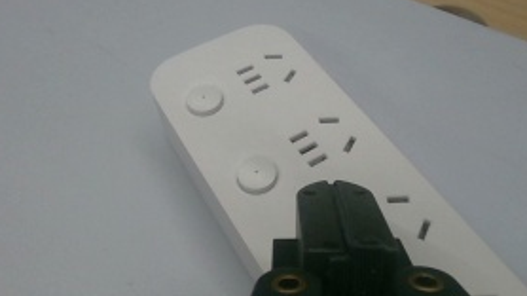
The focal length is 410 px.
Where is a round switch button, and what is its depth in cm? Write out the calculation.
Position in the image: (256, 173)
Opposite edges: (237, 174), (277, 174)
Apparent span = 277 - 237 = 40 px
Actual span: about 1.4 cm
Depth = focal length * actual span / apparent span = 410 * 1.4 / 40 = 14.3 cm
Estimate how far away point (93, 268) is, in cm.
16.3
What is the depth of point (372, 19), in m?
0.238
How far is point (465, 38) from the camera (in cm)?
23.0
